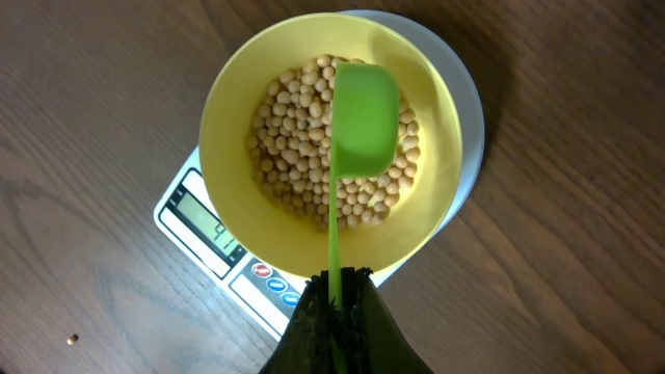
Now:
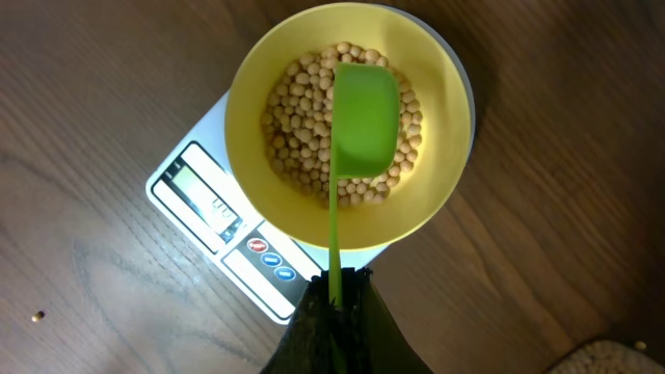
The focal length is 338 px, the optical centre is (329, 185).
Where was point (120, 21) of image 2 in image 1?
[123, 56]
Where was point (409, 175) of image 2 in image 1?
[409, 191]
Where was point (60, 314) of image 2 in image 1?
[92, 337]
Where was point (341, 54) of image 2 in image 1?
[322, 68]
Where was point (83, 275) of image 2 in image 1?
[108, 301]
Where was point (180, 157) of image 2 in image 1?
[181, 184]
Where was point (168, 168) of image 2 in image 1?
[172, 196]
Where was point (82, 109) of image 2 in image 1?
[97, 143]
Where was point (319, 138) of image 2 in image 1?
[307, 159]
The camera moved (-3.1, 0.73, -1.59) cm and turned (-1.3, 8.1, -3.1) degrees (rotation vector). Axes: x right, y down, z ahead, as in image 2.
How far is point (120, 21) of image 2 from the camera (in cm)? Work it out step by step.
Match in image 1: (123, 56)
Lens distortion: small
Corrected for the turn = (123, 56) rotated by (1.3, -8.1, 3.1) degrees = (57, 19)
Shift in x = 57 - 120 = -63 px
Pixels from centre = 57 - 329 = -272 px
Depth = (focal length * move right - pixels from centre * move ahead) / shift = (338 * (-3.1) - (-272) * (-1.59)) / (-63) = (-1047.8 - 432.48) / (-63) = -1480.28 / (-63) = 23.5 cm
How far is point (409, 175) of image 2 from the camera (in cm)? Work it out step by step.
Match in image 1: (409, 191)
Lens distortion: small
Corrected for the turn = (409, 191) rotated by (1.3, -8.1, 3.1) degrees = (360, 186)
Shift in x = 360 - 409 = -49 px
Pixels from centre = 360 - 329 = 31 px
Depth = (focal length * move right - pixels from centre * move ahead) / shift = (338 * (-3.1) - 31 * (-1.59)) / (-49) = (-1047.8 - (-49.29)) / (-49) = -998.51 / (-49) = 20.4 cm
